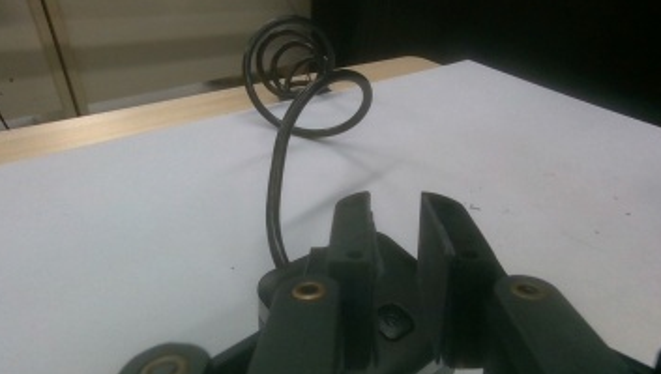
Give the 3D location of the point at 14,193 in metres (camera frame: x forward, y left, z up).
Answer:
(0.262, 0.195, -0.004)

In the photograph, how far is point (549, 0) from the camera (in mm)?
681

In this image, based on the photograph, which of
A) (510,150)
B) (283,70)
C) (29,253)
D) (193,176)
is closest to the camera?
(29,253)

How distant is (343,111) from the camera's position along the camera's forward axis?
406 mm

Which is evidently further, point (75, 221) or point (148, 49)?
point (148, 49)

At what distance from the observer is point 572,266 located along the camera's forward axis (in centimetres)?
24.3

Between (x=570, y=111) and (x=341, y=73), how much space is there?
342 millimetres

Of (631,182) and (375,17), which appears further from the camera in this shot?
(375,17)

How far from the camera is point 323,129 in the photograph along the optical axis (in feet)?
1.13

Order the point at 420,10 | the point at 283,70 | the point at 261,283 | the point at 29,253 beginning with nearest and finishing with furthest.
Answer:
the point at 261,283
the point at 29,253
the point at 283,70
the point at 420,10

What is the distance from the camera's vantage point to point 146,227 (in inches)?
9.66

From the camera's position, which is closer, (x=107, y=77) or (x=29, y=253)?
(x=29, y=253)

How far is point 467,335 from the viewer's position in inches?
2.99

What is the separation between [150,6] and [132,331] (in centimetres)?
135.8

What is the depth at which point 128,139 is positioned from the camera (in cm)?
32.8

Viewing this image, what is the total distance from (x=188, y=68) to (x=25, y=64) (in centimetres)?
45.2

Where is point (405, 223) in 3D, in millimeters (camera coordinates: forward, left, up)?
(267, -50, -24)

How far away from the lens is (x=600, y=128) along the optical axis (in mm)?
427

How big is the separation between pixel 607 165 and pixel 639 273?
15.2cm

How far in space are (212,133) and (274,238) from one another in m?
0.17

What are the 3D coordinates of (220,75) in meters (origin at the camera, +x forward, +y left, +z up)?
(1.550, 0.407, 0.412)

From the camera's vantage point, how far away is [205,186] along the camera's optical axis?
0.28 meters

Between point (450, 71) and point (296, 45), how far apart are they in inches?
8.61
